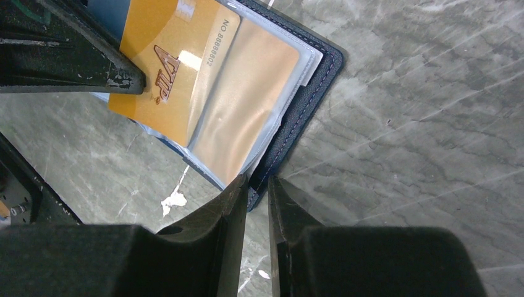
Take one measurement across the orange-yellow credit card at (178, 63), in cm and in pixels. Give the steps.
Actual size ≈ 5.6 cm
Edge pixels: (121, 39), (214, 79)
Size in the image = sqrt((214 - 121)^2 + (79 - 39)^2) = 101 px
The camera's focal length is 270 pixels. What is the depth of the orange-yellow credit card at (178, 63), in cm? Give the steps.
Distance = focal length * actual size / size in the image = 270 * 5.6 / 101 = 15.0 cm
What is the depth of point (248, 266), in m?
0.182
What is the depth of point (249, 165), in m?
0.151
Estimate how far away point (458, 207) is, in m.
0.114
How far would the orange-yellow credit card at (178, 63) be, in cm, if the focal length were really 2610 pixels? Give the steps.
Distance = focal length * actual size / size in the image = 2610 * 5.6 / 101 = 144.7 cm
